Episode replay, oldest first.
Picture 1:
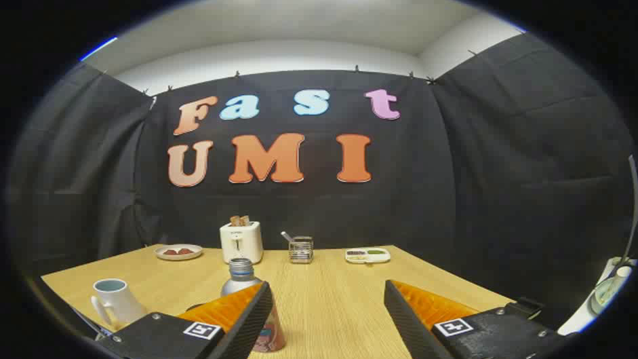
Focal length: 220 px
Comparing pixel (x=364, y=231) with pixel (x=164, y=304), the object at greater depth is pixel (x=364, y=231).
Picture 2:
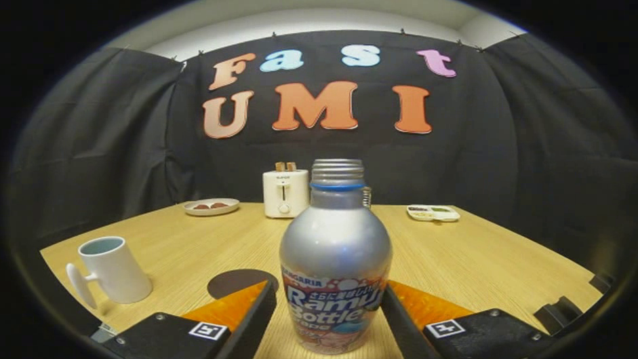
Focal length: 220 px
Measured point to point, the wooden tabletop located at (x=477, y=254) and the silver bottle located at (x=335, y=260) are 39.3 centimeters apart.
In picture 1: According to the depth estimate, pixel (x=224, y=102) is 103.9 centimeters from the camera.
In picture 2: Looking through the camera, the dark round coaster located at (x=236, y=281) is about 25.6 centimeters away.
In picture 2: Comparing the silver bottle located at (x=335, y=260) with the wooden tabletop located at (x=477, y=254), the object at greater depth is the wooden tabletop.
